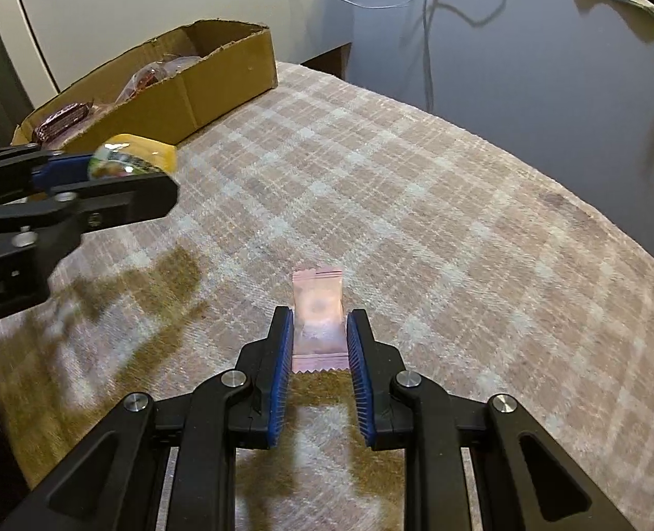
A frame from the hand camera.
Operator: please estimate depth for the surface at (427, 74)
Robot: Around 22.9 inches.
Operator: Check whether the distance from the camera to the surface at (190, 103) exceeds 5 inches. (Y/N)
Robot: Y
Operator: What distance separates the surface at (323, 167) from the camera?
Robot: I'd estimate 8.5 inches.
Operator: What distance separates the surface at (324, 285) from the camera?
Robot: I'd say 5.5 inches.
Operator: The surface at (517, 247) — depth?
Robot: Roughly 6.8 inches.
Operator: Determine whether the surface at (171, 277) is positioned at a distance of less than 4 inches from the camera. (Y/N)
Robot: N
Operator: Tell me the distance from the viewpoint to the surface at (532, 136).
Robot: It's 19.9 inches away.
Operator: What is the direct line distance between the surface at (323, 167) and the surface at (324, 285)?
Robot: Roughly 4.2 inches.
